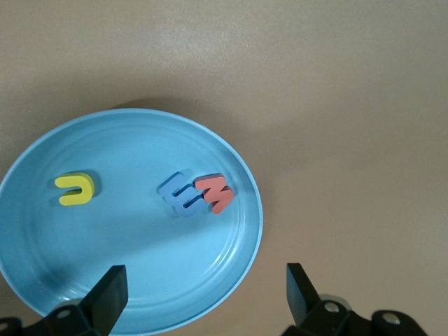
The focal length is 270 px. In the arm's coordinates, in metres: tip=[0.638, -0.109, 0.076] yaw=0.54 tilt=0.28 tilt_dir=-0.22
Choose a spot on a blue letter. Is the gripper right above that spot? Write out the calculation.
Blue letter: at (178, 195)
Going straight down, the gripper lands at: (194, 214)
Gap right in the picture ≈ -0.012 m
Gap up in the picture ≈ 0.019 m
Picture right, in the arm's axes = (cos(yaw), sin(yaw)) = (cos(0.54), sin(0.54)) = (0.858, 0.514)
Picture up, in the arm's axes = (-sin(yaw), cos(yaw)) = (-0.514, 0.858)
Move = gap right * picture right + gap up * picture up = -0.012 * (0.858, 0.514) + 0.019 * (-0.514, 0.858) = (-0.020, 0.010) m
Target = tip + move = (0.638, -0.109) + (-0.020, 0.010) = (0.618, -0.099) m
Distance to move = sqrt((-0.020)^2 + 0.010^2) = 0.022 m
Lined up (within 0.02 m)? 0.022 >= 0.02, so no
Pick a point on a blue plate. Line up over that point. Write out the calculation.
Blue plate: at (211, 266)
Going straight down, the gripper lands at: (194, 214)
Gap right in the picture ≈ 0.013 m
Gap up in the picture ≈ -0.058 m
Picture right, in the arm's axes = (cos(yaw), sin(yaw)) = (cos(0.54), sin(0.54)) = (0.858, 0.514)
Picture up, in the arm's axes = (-sin(yaw), cos(yaw)) = (-0.514, 0.858)
Move = gap right * picture right + gap up * picture up = 0.013 * (0.858, 0.514) + (-0.058) * (-0.514, 0.858) = (0.041, -0.043) m
Target = tip + move = (0.638, -0.109) + (0.041, -0.043) = (0.679, -0.152) m
Distance to move = sqrt(0.041^2 + (-0.043)^2) = 0.059 m
Lined up already (within 0.02 m)? 0.059 >= 0.02, so no
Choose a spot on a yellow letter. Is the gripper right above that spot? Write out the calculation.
Yellow letter: at (87, 187)
Going straight down, the gripper lands at: (194, 214)
Gap right in the picture ≈ -0.078 m
Gap up in the picture ≈ 0.033 m
Picture right, in the arm's axes = (cos(yaw), sin(yaw)) = (cos(0.54), sin(0.54)) = (0.858, 0.514)
Picture up, in the arm's axes = (-sin(yaw), cos(yaw)) = (-0.514, 0.858)
Move = gap right * picture right + gap up * picture up = -0.078 * (0.858, 0.514) + 0.033 * (-0.514, 0.858) = (-0.084, -0.012) m
Target = tip + move = (0.638, -0.109) + (-0.084, -0.012) = (0.554, -0.121) m
Distance to move = sqrt((-0.084)^2 + (-0.012)^2) = 0.085 m
Lined up (within 0.02 m)? 0.085 >= 0.02, so no
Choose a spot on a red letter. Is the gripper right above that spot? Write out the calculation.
Red letter: at (215, 194)
Going straight down, the gripper lands at: (194, 214)
Gap right in the picture ≈ 0.018 m
Gap up in the picture ≈ 0.018 m
Picture right, in the arm's axes = (cos(yaw), sin(yaw)) = (cos(0.54), sin(0.54)) = (0.858, 0.514)
Picture up, in the arm's axes = (-sin(yaw), cos(yaw)) = (-0.514, 0.858)
Move = gap right * picture right + gap up * picture up = 0.018 * (0.858, 0.514) + 0.018 * (-0.514, 0.858) = (0.006, 0.025) m
Target = tip + move = (0.638, -0.109) + (0.006, 0.025) = (0.644, -0.084) m
Distance to move = sqrt(0.006^2 + 0.025^2) = 0.026 m
Lined up (within 0.02 m)? 0.026 >= 0.02, so no
